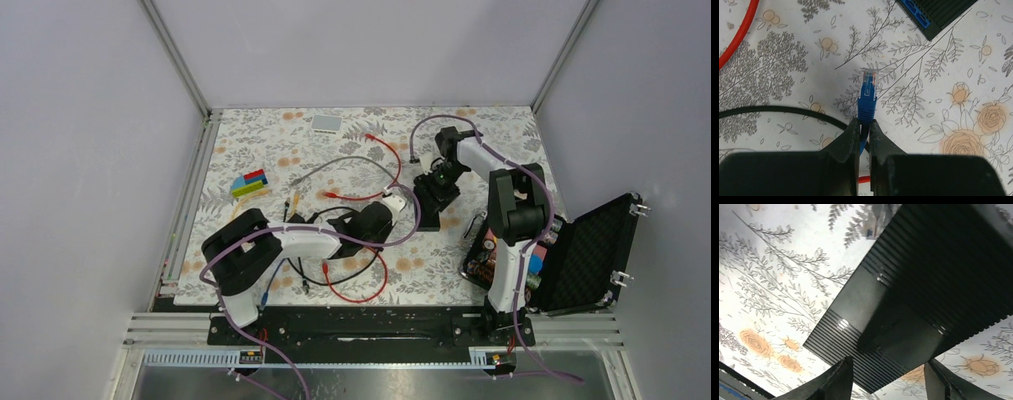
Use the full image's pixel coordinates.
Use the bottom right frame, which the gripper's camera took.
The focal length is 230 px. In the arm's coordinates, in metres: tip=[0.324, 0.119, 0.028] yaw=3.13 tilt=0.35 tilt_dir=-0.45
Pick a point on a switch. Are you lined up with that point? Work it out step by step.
Switch: pixel (938, 282)
Going straight down, the gripper lands at: (888, 360)
Offset right in the picture: about 0.025 m
Offset up in the picture: about 0.062 m
Picture right, in the arm's axes = (cos(yaw), sin(yaw)) = (cos(3.13), sin(3.13)) = (-1.000, 0.012)
Picture up, in the arm's axes = (-sin(yaw), cos(yaw)) = (-0.012, -1.000)
Move = offset right * picture right + offset up * picture up = 0.025 * (-1.000, 0.012) + 0.062 * (-0.012, -1.000) = (-0.026, -0.062) m
Target = tip + move = (0.324, 0.119) + (-0.026, -0.062) = (0.298, 0.057) m
Length of the move = sqrt((-0.026)^2 + (-0.062)^2) = 0.067 m
Lined up (within 0.02 m)? 0.067 >= 0.02, so no
